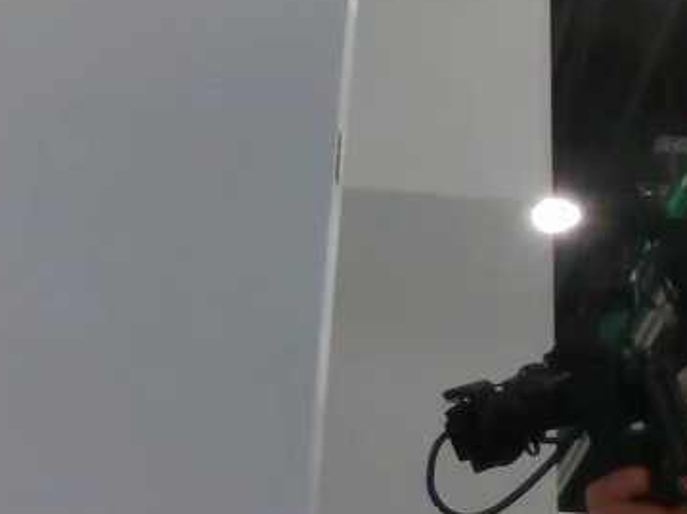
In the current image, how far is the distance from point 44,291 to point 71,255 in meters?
0.034

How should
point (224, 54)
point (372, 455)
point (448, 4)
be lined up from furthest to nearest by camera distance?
point (448, 4)
point (372, 455)
point (224, 54)

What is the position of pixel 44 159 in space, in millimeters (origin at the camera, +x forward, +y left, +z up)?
(900, 232, 76)

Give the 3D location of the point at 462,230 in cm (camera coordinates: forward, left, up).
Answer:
(186.4, -18.9, 4.3)

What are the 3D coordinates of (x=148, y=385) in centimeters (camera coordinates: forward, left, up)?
(81.2, 13.6, -9.0)

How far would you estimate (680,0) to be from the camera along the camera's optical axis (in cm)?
434.6

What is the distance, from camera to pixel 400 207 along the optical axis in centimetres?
188.5

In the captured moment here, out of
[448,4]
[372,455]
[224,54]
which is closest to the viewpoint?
[224,54]

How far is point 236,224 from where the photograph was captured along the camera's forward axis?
0.867 meters

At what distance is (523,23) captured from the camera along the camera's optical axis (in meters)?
2.077

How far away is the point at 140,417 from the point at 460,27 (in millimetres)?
1414

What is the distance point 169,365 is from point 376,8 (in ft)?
4.559

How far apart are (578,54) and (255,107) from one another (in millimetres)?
3995

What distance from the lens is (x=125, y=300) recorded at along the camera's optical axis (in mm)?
842

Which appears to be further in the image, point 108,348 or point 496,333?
point 496,333

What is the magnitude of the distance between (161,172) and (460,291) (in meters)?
0.980

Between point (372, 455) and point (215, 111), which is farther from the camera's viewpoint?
point (372, 455)

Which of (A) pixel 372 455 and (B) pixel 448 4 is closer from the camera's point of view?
(A) pixel 372 455

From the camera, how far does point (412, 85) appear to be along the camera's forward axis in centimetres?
200.7

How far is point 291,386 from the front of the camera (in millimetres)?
807

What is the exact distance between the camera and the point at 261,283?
844 mm

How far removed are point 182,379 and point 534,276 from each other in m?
1.091

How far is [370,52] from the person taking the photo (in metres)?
2.042
